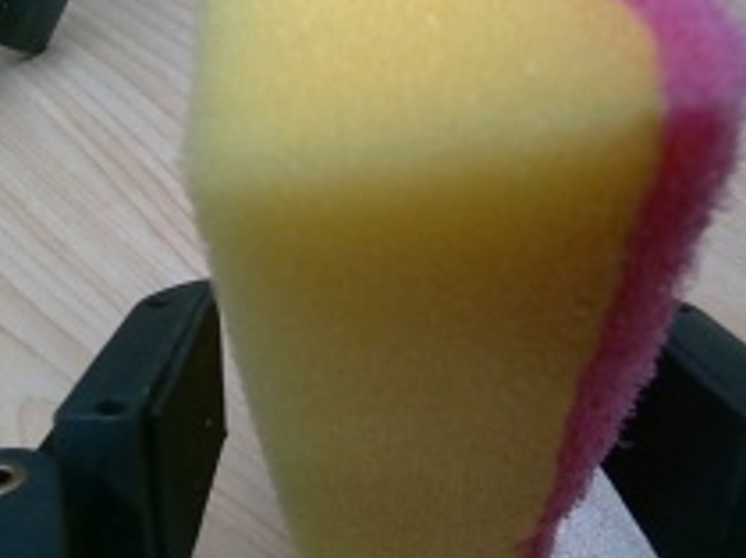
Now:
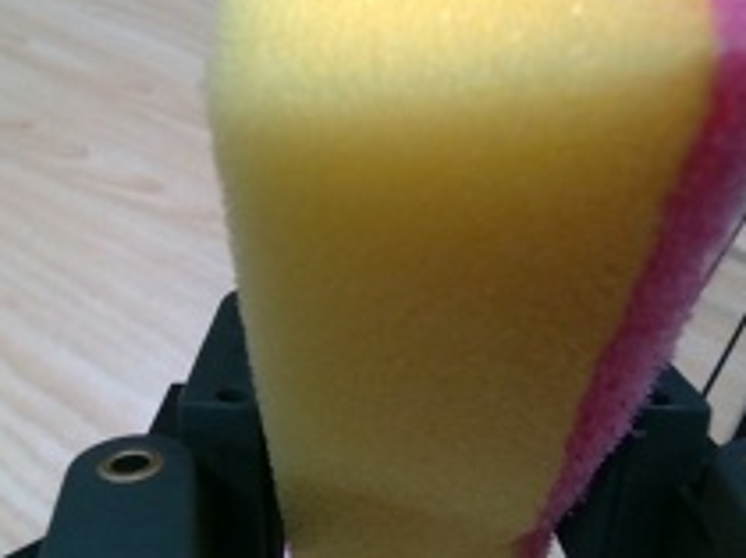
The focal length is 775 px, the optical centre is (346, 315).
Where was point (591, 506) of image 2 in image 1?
on the gripper
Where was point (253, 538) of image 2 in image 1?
on the gripper
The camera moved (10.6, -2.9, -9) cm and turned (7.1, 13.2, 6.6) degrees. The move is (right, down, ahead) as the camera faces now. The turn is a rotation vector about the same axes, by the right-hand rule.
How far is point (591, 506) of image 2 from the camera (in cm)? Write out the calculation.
Match in image 1: it moves with the camera, so can't triangulate
Depth ~ 8.3 cm
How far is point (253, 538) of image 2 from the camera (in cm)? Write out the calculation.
Match in image 1: it moves with the camera, so can't triangulate
Depth ~ 7.9 cm
